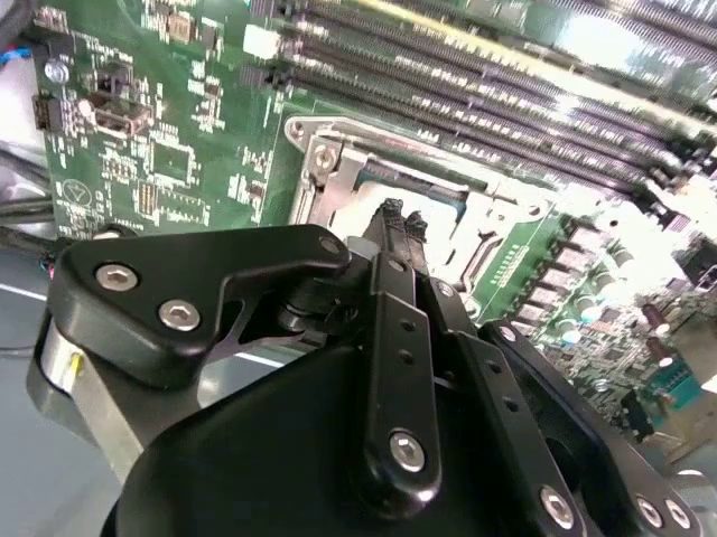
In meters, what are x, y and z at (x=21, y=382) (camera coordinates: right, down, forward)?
(-0.139, 0.048, 0.182)

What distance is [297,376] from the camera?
0.077 m

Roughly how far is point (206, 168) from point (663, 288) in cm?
19.5

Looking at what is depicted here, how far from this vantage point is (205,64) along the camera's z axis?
0.496 ft

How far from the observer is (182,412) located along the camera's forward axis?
70 millimetres

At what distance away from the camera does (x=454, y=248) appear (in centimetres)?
17.8

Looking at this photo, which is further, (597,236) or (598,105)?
(597,236)

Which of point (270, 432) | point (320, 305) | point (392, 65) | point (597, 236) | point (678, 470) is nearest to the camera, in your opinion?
point (270, 432)

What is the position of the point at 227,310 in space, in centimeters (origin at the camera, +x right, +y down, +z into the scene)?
(-2.8, 1.0, 9.6)

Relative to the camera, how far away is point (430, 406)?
0.073 meters

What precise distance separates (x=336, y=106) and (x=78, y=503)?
6.59 inches

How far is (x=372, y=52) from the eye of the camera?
14.0 cm

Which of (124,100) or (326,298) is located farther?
(124,100)

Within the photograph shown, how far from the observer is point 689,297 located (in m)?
0.187

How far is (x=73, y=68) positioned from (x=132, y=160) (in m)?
0.036

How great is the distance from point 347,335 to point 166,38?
0.120 meters

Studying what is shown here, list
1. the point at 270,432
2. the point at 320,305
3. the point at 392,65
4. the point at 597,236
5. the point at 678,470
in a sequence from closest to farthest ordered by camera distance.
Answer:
the point at 270,432 < the point at 320,305 < the point at 392,65 < the point at 597,236 < the point at 678,470

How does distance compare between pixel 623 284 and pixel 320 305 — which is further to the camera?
pixel 623 284

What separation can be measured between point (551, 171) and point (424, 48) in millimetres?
63

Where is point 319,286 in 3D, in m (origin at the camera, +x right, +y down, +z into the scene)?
(-0.009, 0.005, 0.107)

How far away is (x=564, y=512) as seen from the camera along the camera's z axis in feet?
0.209

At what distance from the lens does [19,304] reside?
209 millimetres
